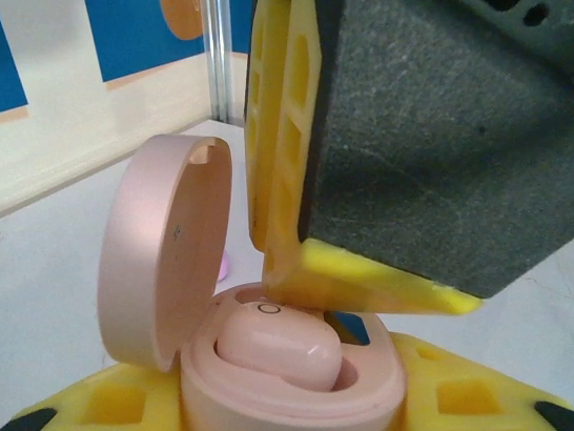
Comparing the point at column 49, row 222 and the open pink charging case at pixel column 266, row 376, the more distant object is the point at column 49, row 222.
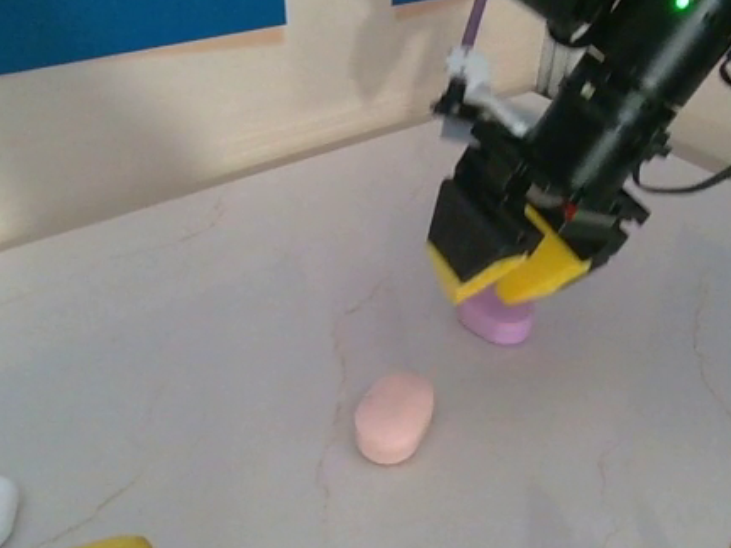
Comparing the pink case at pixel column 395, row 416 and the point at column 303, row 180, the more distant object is the point at column 303, row 180.
